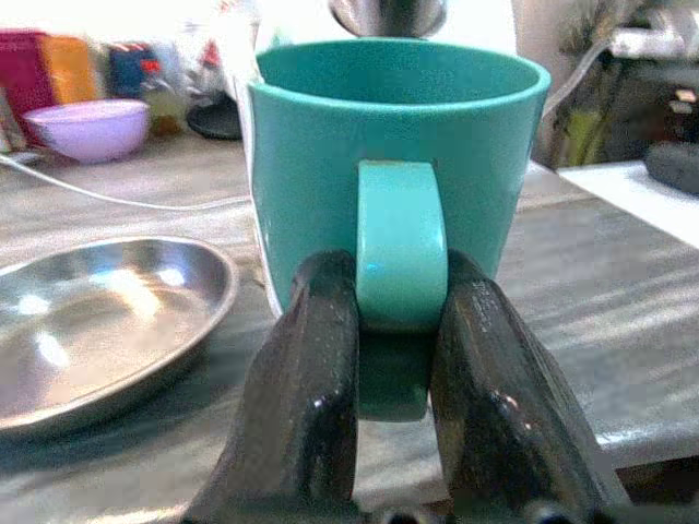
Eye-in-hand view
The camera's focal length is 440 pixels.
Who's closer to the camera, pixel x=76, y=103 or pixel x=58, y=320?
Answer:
pixel x=58, y=320
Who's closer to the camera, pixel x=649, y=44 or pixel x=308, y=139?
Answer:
pixel x=308, y=139
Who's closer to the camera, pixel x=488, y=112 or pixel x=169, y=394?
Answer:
pixel x=488, y=112
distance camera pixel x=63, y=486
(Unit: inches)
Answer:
about 6.6 inches
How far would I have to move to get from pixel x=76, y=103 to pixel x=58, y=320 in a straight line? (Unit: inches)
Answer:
about 20.3 inches
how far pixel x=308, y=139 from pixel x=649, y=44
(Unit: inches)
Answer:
about 25.2 inches
